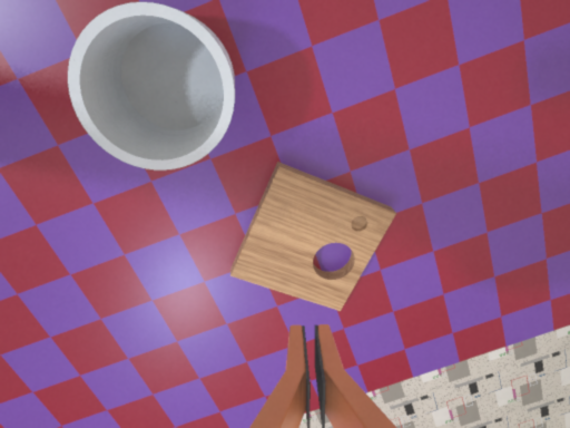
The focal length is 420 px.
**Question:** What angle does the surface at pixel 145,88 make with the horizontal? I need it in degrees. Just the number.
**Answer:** 0

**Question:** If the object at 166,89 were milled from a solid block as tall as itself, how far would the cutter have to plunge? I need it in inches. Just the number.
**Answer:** 2.4

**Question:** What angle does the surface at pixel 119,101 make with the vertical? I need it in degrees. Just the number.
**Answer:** 4

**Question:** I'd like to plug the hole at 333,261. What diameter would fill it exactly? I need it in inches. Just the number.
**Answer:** 1.2

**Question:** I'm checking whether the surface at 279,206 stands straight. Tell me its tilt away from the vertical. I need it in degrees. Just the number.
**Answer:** 90

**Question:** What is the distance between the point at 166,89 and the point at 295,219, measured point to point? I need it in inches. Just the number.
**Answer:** 4.6

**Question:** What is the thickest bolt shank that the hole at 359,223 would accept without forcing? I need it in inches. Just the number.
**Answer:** 0.5

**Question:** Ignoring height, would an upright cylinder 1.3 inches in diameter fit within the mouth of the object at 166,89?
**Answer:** yes

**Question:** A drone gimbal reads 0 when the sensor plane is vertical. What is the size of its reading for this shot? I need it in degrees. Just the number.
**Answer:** 66

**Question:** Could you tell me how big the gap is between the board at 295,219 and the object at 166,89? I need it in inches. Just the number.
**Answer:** 1.8

